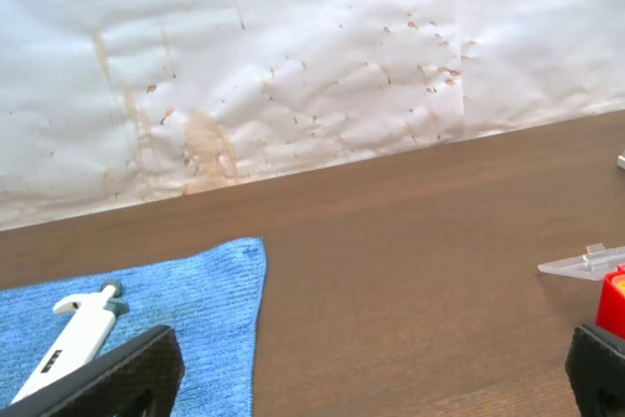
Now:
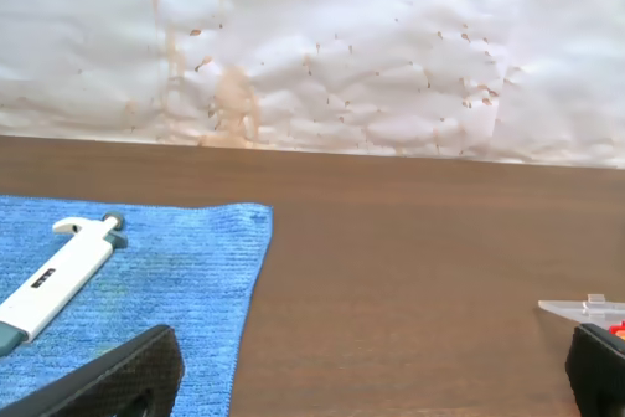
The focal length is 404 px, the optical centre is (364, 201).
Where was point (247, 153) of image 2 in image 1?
[231, 190]
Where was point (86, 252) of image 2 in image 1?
[89, 326]
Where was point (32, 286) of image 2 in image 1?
[42, 371]
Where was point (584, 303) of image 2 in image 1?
[584, 256]
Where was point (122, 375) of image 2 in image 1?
on the gripper
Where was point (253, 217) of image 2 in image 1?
[246, 252]
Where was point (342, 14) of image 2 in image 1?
[287, 34]
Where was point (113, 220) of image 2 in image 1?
[111, 288]
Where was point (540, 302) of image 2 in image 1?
[539, 266]
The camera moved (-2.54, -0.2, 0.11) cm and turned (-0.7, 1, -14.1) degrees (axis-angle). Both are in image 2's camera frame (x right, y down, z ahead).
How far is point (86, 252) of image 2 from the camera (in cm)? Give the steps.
Same point in image 1: (89, 326)
Lens distortion: small
Without the rotation = (89, 326) rotated by (0.7, -1, 14.1) degrees = (57, 250)
Disparity in x = 57 − 86 = -29 px
Pixels from centre = 57 − 364 = -307 px
Depth = (focal length × move right − pixels from centre × move ahead) / disparity = (404 × (-2.54) − (-307) × 0.11) / (-29) = (-1026.16 − (-33.77)) / (-29) = -992.39 / (-29) = 34.2 cm
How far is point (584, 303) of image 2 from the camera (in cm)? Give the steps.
Same point in image 1: (584, 256)
Lens distortion: small
Without the rotation = (584, 256) rotated by (0.7, -1, 14.1) degrees = (555, 301)
Disparity in x = 555 − 584 = -29 px
Pixels from centre = 555 − 364 = 191 px
Depth = (focal length × move right − pixels from centre × move ahead) / disparity = (404 × (-2.54) − 191 × 0.11) / (-29) = (-1026.16 − 21.01) / (-29) = -1047.17 / (-29) = 36.1 cm
